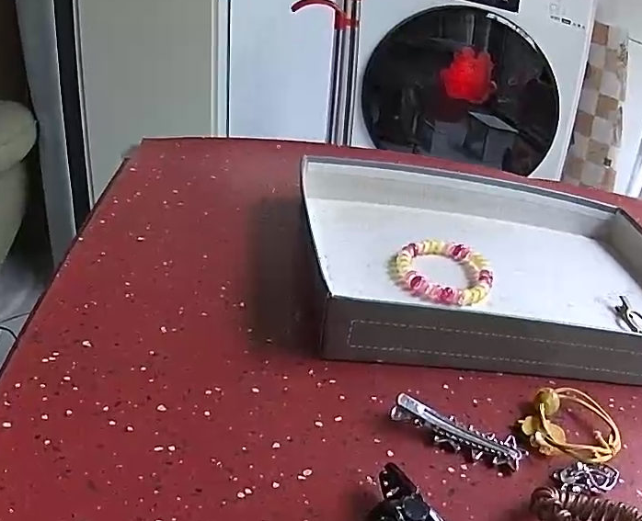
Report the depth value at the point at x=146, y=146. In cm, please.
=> Along the camera's viewing axis, the point at x=146, y=146 is 56.0 centimetres out.
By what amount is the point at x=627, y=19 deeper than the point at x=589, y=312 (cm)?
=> Taking the point at x=589, y=312 as the reference, the point at x=627, y=19 is farther away by 100.6 centimetres.
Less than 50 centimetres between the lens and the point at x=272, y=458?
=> Yep.
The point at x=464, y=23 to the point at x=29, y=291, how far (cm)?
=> Straight-line distance, the point at x=464, y=23 to the point at x=29, y=291: 122.2 centimetres.
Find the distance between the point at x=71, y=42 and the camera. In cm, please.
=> The point at x=71, y=42 has a depth from the camera of 97.8 centimetres.
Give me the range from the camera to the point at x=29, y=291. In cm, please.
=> The point at x=29, y=291 sits 124.8 centimetres from the camera.
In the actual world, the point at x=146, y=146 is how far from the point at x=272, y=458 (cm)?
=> The point at x=272, y=458 lies at a distance from the point at x=146, y=146 of about 42.5 centimetres.
